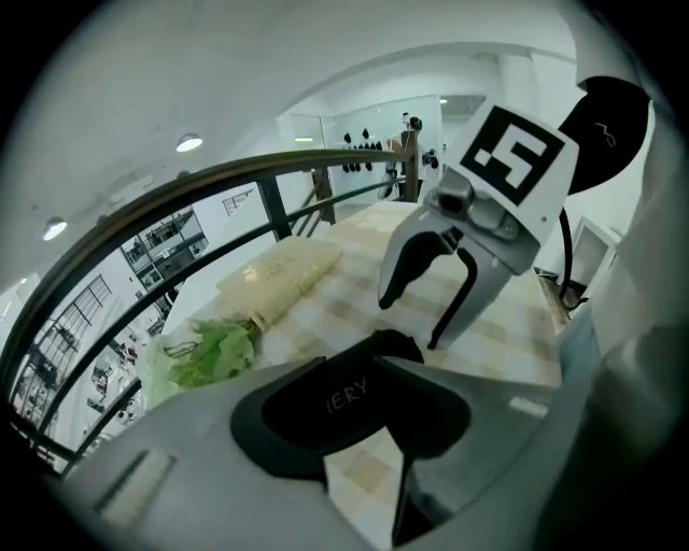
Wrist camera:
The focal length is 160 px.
Relative to the camera, point x=258, y=281 sits at a depth of 0.253 m.
Point x=216, y=151 sits 2.960 m from the camera.
Measured from the camera, point x=459, y=362 is 0.149 m away.
Point x=289, y=178 appears at a camera distance of 1.968 m.
The actual distance between point x=402, y=208 and point x=258, y=281 is close to 0.640 m.
